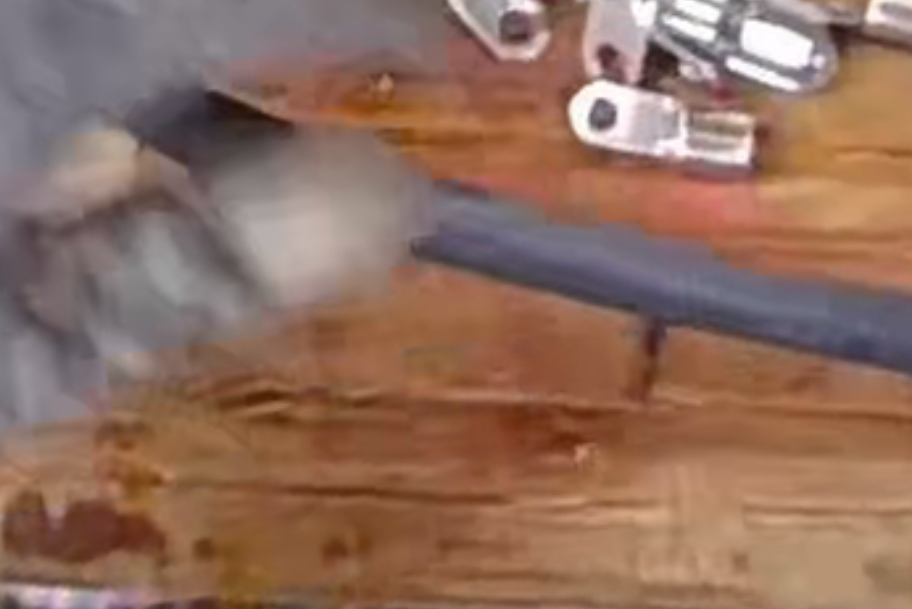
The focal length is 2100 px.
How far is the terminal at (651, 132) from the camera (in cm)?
35.9
